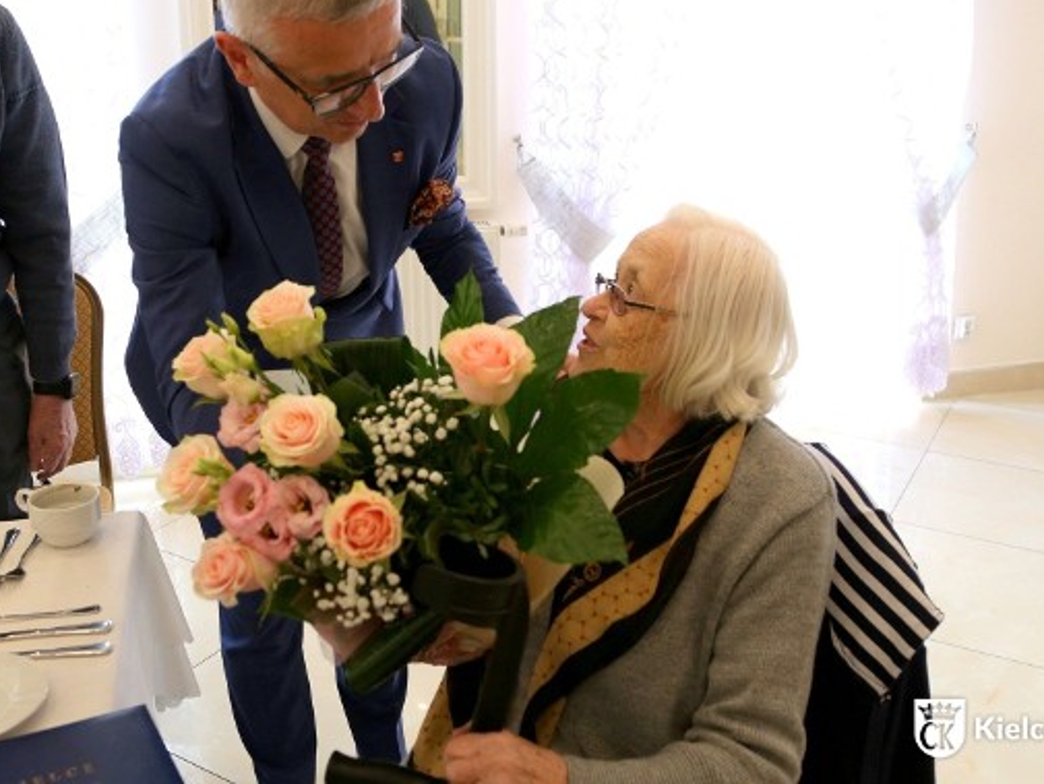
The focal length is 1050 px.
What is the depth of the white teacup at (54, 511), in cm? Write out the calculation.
Opposite edges: (17, 503), (101, 503)
Real span ≈ 12.4 cm
Span in the image = 101 - 17 = 84 px
Distance from the camera = focal length * real span / span in the image = 1050 * 12.4 / 84 = 155.0 cm
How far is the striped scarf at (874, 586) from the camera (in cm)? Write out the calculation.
Opposite edges: (807, 442), (919, 652)
Real span ≈ 28.9 cm
Span in the image = sqrt((919 - 807)^2 + (652 - 442)^2) = 238 px
Distance from the camera = focal length * real span / span in the image = 1050 * 28.9 / 238 = 127.5 cm
